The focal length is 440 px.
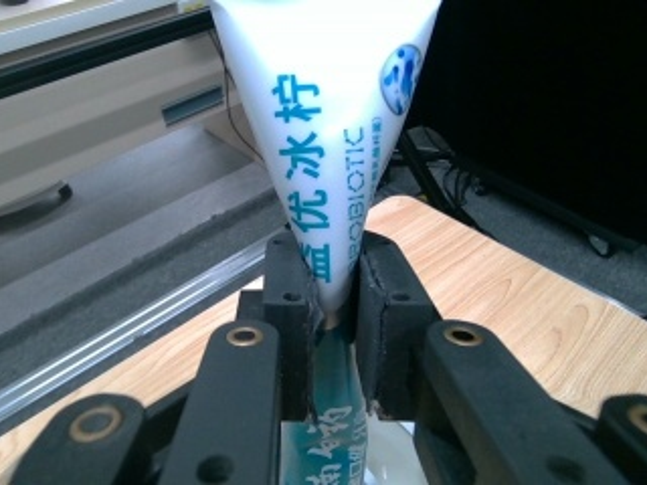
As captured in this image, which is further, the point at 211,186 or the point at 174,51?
the point at 211,186

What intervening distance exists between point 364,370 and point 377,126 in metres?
0.047

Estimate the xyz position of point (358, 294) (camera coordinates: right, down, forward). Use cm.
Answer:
(0.7, 1.1, 9.3)

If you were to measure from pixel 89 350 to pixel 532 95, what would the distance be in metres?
1.360

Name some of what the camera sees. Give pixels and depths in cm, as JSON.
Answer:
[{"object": "white toothpaste tube", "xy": [340, 132], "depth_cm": 7.5}]

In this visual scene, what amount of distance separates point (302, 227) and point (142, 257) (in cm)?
139.4

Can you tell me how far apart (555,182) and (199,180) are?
119.3 centimetres

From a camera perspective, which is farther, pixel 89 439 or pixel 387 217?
pixel 387 217

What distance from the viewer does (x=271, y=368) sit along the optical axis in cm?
6.3

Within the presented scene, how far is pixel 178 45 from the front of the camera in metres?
1.210

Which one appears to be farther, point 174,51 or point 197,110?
point 197,110

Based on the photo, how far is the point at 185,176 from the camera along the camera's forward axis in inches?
66.64

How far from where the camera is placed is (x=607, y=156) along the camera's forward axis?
1142 mm

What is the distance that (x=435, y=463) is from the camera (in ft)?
0.232

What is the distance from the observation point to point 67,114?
109.0cm

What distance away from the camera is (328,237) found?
86 mm

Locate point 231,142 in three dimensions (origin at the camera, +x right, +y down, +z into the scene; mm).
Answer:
(-397, -430, 1852)

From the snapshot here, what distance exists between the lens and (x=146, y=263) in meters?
1.349
